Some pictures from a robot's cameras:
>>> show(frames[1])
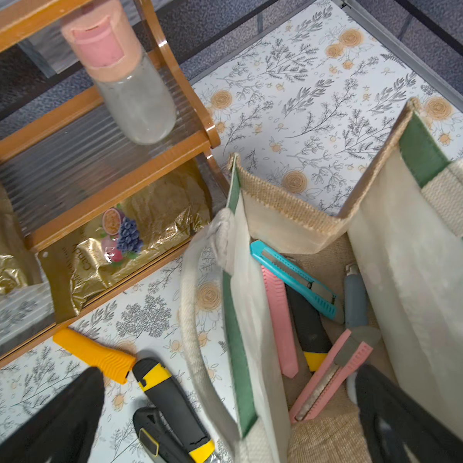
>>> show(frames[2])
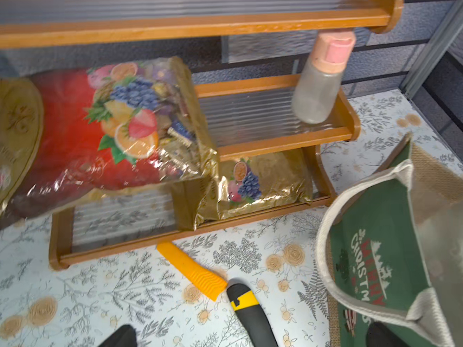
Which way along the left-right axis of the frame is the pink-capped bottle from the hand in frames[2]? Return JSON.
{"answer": "right"}
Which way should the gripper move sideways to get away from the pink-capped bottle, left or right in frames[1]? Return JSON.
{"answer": "right"}
